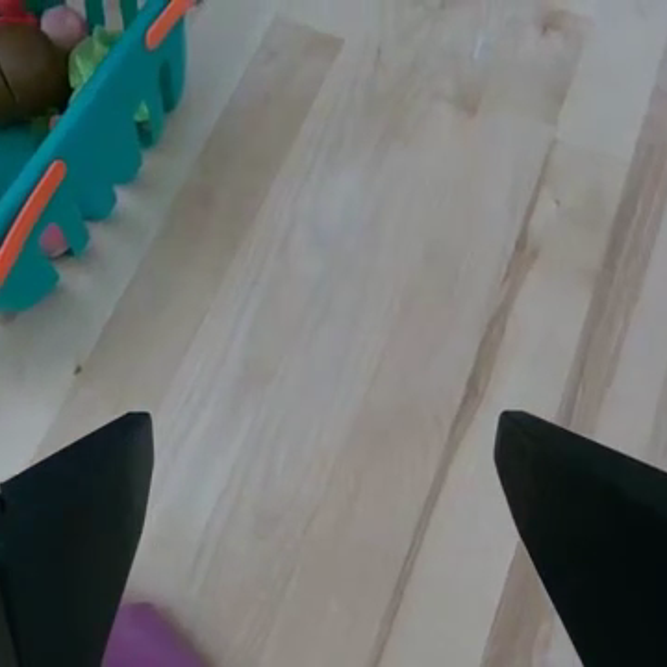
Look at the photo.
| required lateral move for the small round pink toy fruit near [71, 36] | left |
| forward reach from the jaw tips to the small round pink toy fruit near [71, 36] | 28.7 centimetres |
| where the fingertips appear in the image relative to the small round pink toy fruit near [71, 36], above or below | below |
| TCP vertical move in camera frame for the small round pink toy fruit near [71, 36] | up |
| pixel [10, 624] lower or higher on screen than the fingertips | lower |
